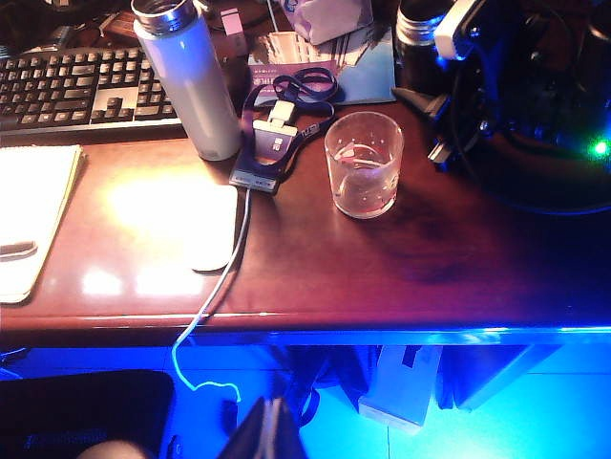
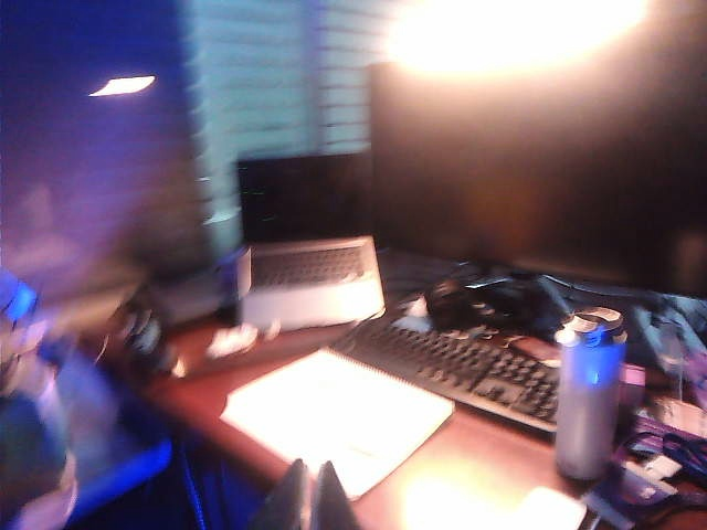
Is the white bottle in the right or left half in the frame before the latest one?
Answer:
left
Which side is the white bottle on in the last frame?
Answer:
right
